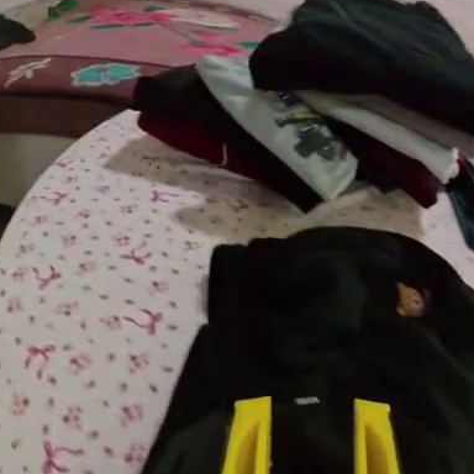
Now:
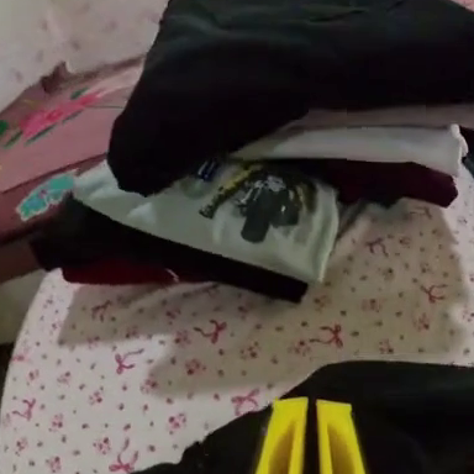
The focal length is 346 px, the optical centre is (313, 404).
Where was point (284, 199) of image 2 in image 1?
[328, 143]
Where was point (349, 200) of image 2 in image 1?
[362, 174]
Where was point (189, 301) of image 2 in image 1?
[225, 182]
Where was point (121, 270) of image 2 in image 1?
[188, 136]
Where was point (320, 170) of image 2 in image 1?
[350, 141]
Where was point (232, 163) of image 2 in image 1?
[305, 105]
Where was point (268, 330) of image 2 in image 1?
[278, 222]
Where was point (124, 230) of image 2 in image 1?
[215, 106]
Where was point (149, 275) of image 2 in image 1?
[205, 152]
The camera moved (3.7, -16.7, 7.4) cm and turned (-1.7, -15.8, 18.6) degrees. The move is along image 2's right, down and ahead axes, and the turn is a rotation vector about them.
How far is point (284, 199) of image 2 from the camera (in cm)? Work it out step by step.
Match in image 1: (328, 143)
Lens distortion: too large to triangulate
Depth: about 29.7 cm
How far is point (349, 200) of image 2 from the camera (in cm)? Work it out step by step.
Match in image 1: (362, 174)
Lens distortion: too large to triangulate
Depth: about 40.2 cm
